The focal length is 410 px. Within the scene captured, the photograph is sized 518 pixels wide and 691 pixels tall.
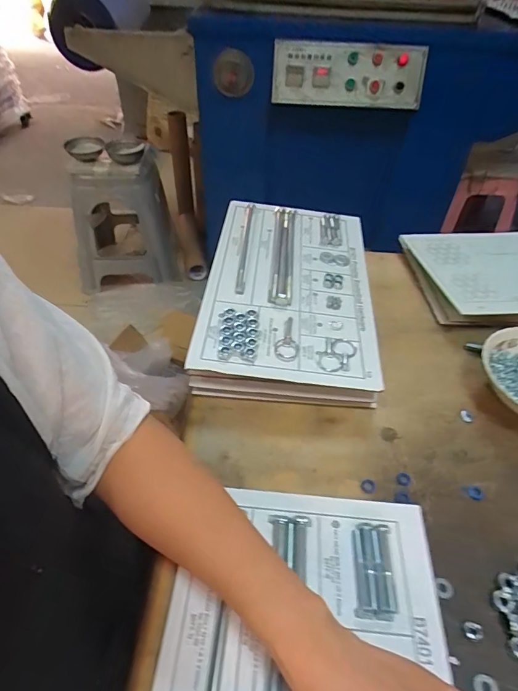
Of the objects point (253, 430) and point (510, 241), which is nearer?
point (253, 430)

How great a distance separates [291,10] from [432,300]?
4.540 feet

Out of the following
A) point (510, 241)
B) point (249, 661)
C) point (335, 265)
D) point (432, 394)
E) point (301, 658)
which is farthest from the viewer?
point (510, 241)

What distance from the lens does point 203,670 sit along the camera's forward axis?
317 millimetres

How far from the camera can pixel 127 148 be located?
1.506 m

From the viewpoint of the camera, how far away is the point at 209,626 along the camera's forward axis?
33.7 cm

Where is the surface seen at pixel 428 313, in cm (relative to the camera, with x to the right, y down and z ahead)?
(25.8, -4.8, 62.5)

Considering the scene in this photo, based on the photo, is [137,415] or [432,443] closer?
[137,415]

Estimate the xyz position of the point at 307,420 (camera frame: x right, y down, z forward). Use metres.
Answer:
(0.057, 0.089, 0.489)

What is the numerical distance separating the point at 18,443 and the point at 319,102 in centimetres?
142.8

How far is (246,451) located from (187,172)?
1.902 metres

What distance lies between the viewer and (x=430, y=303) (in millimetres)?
636

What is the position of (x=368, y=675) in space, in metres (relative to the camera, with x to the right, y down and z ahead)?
(0.069, 0.207, 0.259)

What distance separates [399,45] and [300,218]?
0.935m

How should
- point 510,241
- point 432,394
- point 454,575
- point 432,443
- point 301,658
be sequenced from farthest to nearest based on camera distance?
point 510,241 → point 432,394 → point 432,443 → point 454,575 → point 301,658

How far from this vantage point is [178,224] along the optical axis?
2086mm

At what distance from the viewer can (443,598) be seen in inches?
14.24

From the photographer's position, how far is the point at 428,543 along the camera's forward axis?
0.394 m

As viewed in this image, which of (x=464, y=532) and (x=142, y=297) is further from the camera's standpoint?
(x=142, y=297)

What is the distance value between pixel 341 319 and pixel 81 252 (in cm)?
144.2

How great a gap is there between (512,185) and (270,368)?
1867 mm

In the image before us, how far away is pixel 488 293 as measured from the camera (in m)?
0.612

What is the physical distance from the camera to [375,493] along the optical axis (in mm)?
427
